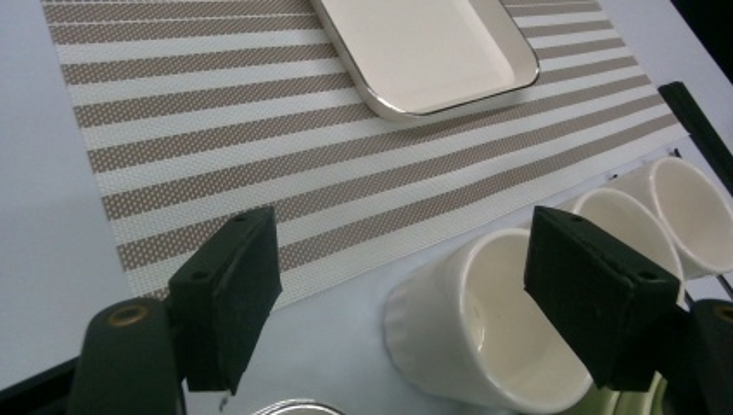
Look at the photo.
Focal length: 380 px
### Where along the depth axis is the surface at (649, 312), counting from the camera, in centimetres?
6.7 centimetres

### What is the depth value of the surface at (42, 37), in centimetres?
17.1 centimetres

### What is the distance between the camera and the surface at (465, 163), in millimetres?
236 millimetres

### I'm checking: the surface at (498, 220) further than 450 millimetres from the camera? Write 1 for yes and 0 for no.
0

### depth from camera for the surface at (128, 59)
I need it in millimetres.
181 millimetres

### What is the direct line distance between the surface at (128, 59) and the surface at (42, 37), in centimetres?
3.5 centimetres

